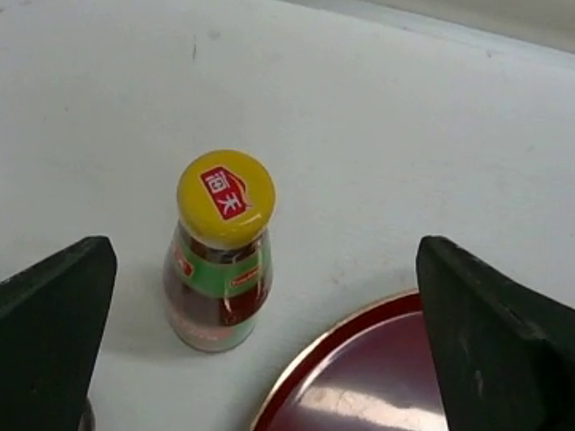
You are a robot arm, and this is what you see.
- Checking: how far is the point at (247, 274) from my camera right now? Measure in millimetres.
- 245 mm
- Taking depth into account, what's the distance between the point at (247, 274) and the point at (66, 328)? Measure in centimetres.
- 12.9 cm
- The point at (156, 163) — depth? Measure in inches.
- 16.2 in
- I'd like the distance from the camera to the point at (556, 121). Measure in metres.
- 0.468 m
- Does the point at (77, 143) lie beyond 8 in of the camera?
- yes
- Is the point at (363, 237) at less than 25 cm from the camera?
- no
